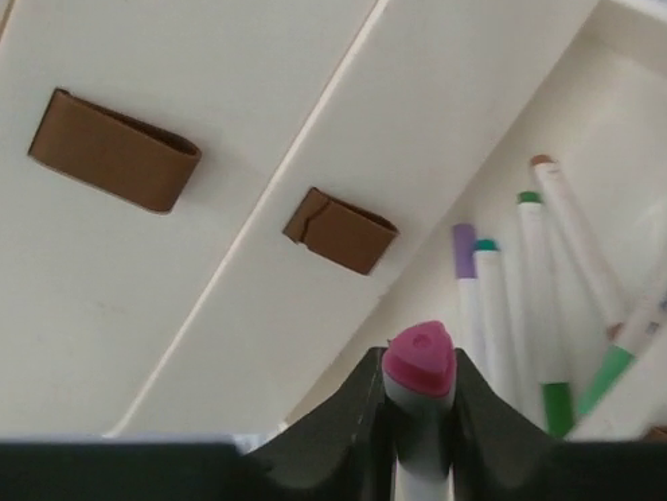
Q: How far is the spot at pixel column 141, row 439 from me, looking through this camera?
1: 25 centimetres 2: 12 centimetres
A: 1
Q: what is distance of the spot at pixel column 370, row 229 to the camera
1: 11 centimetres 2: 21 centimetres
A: 2
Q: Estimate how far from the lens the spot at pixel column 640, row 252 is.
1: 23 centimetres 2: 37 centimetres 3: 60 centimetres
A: 1
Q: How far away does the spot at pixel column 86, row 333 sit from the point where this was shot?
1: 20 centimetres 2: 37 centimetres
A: 1
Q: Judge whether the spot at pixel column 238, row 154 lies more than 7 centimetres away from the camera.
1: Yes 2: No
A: 1
